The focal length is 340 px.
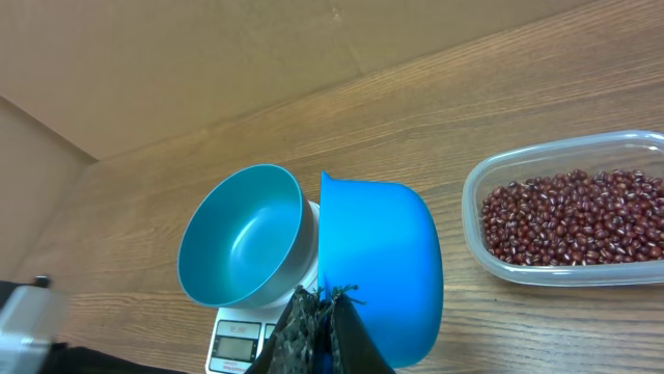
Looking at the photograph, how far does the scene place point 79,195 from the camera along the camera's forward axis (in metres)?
0.883

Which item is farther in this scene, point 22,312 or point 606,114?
point 606,114

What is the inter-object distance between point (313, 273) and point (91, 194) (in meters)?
0.762

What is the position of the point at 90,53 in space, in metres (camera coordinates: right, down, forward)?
(-0.449, -0.248, 0.627)

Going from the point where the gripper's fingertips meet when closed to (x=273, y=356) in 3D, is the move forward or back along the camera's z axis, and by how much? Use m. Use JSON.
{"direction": "back", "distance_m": 0.036}

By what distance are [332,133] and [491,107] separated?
23.1 centimetres

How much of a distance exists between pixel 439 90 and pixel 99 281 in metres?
0.675

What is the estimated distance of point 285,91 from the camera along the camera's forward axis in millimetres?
643

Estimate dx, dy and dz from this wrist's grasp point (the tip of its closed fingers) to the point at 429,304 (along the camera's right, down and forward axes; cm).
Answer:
(3.0, 0.1, 0.7)

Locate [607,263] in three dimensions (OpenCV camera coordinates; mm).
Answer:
(200, 56, 240)

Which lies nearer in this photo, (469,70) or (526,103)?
(526,103)

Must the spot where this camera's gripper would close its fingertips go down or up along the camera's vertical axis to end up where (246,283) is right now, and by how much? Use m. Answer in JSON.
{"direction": "down", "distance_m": 0.082}

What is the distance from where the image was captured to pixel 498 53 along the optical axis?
469 millimetres

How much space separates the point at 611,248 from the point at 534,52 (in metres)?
0.303

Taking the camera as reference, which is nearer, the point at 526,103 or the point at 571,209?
the point at 571,209

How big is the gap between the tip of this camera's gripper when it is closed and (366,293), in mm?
13

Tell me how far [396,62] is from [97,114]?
2.235ft

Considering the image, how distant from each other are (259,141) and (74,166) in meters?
0.668

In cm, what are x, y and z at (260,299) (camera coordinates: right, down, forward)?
(-6.6, 11.1, 32.8)

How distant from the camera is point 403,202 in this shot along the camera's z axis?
119 millimetres

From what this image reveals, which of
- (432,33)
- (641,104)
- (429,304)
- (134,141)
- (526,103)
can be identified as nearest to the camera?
(429,304)

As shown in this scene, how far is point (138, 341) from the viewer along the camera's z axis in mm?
485

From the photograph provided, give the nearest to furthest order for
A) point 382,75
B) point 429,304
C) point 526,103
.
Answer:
point 429,304 < point 526,103 < point 382,75

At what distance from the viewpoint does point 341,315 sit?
7.5 cm

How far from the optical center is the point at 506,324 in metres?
0.290

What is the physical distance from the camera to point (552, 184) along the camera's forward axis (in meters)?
0.292

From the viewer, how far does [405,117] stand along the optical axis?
19.04 inches
